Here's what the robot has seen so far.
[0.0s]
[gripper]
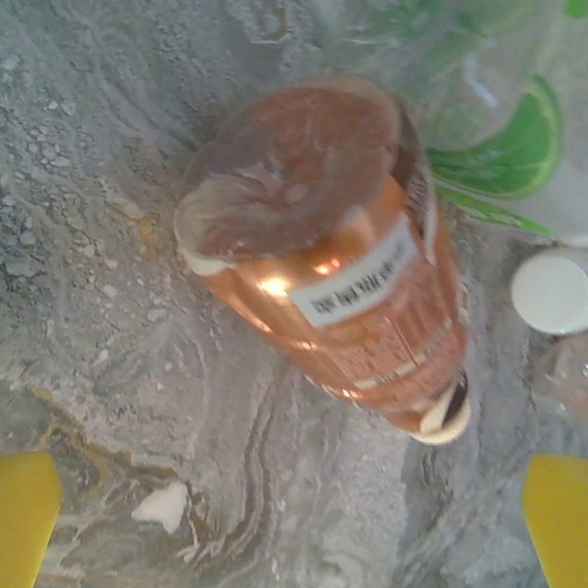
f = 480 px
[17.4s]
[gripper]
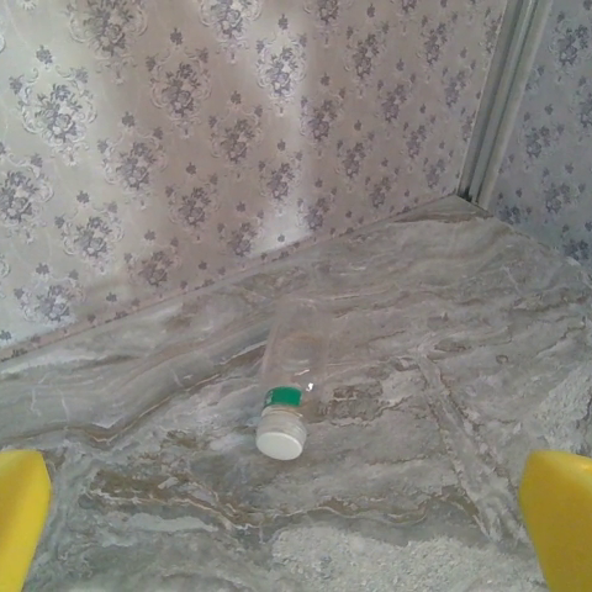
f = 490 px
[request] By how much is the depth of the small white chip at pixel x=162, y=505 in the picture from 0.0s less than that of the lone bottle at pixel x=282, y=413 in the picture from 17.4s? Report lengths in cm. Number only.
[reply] 23.2
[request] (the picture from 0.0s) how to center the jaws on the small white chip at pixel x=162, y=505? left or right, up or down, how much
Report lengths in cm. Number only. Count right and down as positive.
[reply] (-4.2, 6.4)
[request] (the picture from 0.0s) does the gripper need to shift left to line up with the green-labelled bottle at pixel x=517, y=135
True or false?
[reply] False
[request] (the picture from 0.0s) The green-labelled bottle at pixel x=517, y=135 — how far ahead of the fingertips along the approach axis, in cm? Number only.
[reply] 6.1
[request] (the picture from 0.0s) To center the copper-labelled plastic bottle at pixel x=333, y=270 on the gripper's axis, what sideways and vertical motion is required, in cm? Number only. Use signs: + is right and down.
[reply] (0.9, -3.6)
